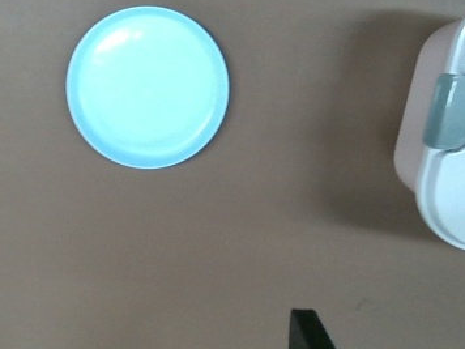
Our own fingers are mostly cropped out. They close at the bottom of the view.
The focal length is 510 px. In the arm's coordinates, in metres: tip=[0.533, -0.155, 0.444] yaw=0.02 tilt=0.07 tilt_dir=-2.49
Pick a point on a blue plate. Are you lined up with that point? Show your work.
Blue plate: at (148, 73)
Spot straight below the gripper: (184, 150)
Offset right in the picture ≈ -0.041 m
Offset up in the picture ≈ 0.089 m
Picture right, in the arm's axes = (cos(yaw), sin(yaw)) = (cos(0.02), sin(0.02)) = (1.000, 0.020)
Picture up, in the arm's axes = (-sin(yaw), cos(yaw)) = (-0.020, 1.000)
Move = offset right × picture right + offset up × picture up = -0.041 × (1.000, 0.020) + 0.089 × (-0.020, 1.000) = (-0.043, 0.088) m
Target = tip + move = (0.533, -0.155) + (-0.043, 0.088) = (0.490, -0.067) m
Distance to move = √((-0.043)² + 0.088²) = 0.098 m
Lined up (within 0.02 m)? 0.098 ≥ 0.02, so no
